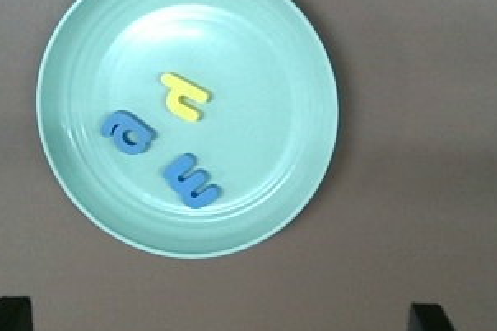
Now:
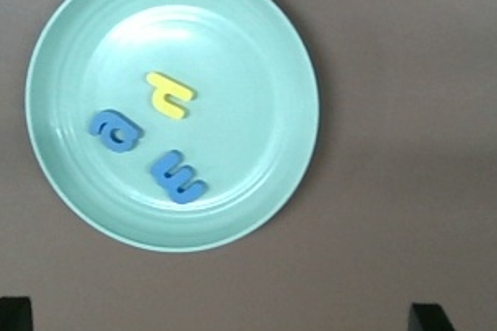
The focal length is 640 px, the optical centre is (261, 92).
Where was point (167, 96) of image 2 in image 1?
[181, 97]
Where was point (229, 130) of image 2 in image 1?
[245, 134]
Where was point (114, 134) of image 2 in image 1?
[126, 135]
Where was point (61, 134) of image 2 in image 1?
[72, 134]
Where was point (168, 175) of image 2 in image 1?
[181, 179]
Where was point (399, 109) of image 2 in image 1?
[420, 114]
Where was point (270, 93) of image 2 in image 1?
[288, 96]
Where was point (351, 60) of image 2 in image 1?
[372, 63]
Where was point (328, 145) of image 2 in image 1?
[346, 151]
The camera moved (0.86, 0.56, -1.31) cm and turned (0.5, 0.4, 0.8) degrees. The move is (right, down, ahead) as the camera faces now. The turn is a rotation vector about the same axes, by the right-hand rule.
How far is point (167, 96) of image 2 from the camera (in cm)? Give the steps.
Same point in image 1: (181, 97)
Lens distortion: small
With the camera's turn undone = (181, 97) rotated by (-0.5, -0.4, -0.8) degrees = (177, 104)
Disparity in x = 177 − 167 = 10 px
Pixels from centre = 177 − 261 = -84 px
Depth = (focal length × move right − pixels from centre × move ahead) / disparity = (640 × 0.86 − (-84) × (-1.31)) / 10 = (550.4 − 110.04) / 10 = 440.36 / 10 = 44.0 cm
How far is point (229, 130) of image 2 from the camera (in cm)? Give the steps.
Same point in image 1: (245, 134)
Lens distortion: small
With the camera's turn undone = (245, 134) rotated by (-0.5, -0.4, -0.8) degrees = (241, 140)
Disparity in x = 241 − 229 = 12 px
Pixels from centre = 241 − 261 = -20 px
Depth = (focal length × move right − pixels from centre × move ahead) / disparity = (640 × 0.86 − (-20) × (-1.31)) / 12 = (550.4 − 26.2) / 12 = 524.2 / 12 = 43.7 cm
